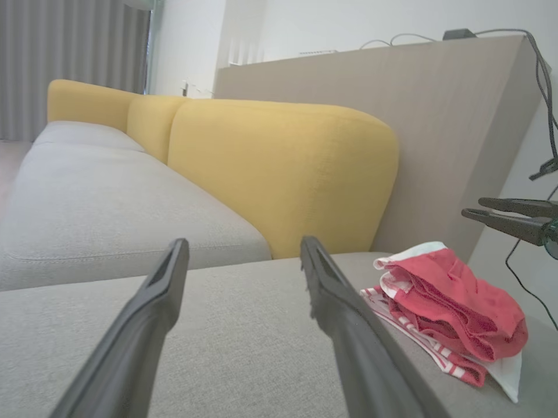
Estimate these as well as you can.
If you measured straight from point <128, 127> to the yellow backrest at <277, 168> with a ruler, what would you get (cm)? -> Around 213.0 cm.
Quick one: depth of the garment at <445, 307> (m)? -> Its depth is about 0.331 m.
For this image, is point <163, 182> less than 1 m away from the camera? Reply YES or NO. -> YES
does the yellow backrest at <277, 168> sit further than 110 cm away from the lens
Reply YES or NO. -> NO
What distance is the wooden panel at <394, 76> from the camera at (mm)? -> It's 856 mm away.
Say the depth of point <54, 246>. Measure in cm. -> Maybe 41.5 cm.
